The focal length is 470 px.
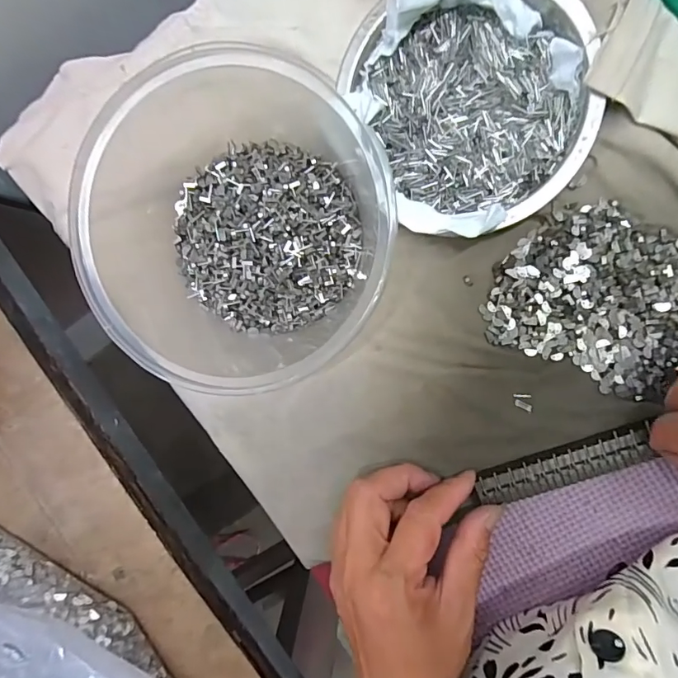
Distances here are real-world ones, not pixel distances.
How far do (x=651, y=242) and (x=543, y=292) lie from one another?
54 mm

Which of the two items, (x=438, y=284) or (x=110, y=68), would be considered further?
(x=110, y=68)

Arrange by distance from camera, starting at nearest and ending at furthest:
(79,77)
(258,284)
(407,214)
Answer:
(407,214), (258,284), (79,77)

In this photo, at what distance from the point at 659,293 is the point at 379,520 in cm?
17.8

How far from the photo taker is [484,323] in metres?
0.249

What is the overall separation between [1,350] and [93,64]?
0.175m

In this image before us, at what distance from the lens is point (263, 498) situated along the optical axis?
28.9cm

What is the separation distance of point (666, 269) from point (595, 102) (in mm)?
86

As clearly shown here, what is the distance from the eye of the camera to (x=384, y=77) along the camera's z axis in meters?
0.238

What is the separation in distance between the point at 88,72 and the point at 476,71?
225 mm

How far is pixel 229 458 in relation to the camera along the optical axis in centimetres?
29.2

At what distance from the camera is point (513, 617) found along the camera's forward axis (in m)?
0.262

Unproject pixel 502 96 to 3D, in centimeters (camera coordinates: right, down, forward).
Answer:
(8.2, -12.1, 23.2)

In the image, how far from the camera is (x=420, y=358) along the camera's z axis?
254 millimetres

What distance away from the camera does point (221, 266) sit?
248 millimetres

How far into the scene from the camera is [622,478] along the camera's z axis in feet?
0.829

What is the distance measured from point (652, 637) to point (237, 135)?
293mm

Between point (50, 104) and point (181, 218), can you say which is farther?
point (50, 104)

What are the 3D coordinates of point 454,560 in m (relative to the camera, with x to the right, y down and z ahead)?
(0.059, 0.113, 0.237)

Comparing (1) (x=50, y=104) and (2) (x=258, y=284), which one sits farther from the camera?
(1) (x=50, y=104)

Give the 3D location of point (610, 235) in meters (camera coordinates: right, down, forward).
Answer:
(0.135, -0.051, 0.231)

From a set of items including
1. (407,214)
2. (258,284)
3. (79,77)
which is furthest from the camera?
(79,77)

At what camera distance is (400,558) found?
21.8 centimetres
